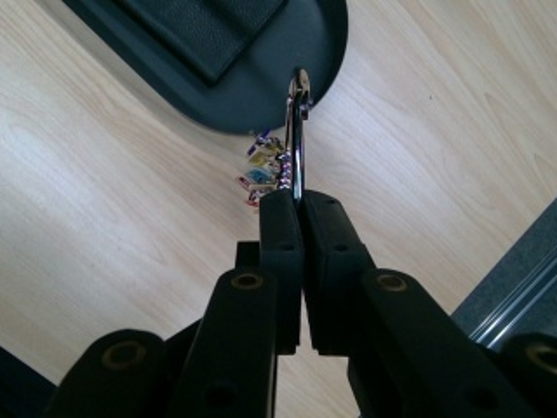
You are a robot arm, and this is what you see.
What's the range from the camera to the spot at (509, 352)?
Its depth is about 5.8 cm.
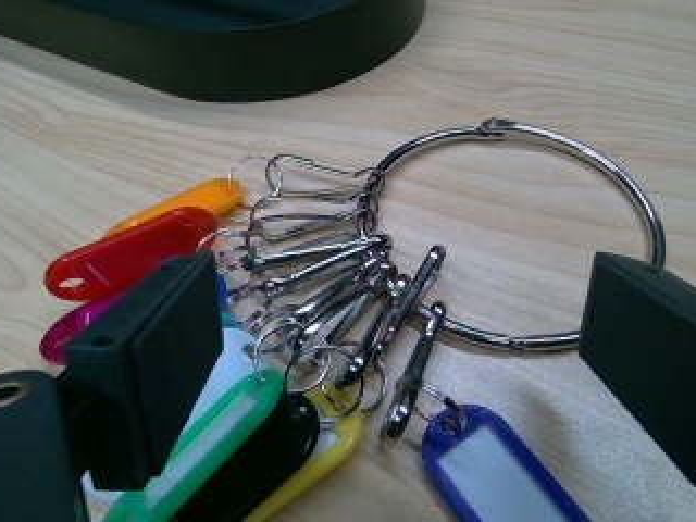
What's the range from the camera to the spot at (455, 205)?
Its depth is about 15.1 cm.
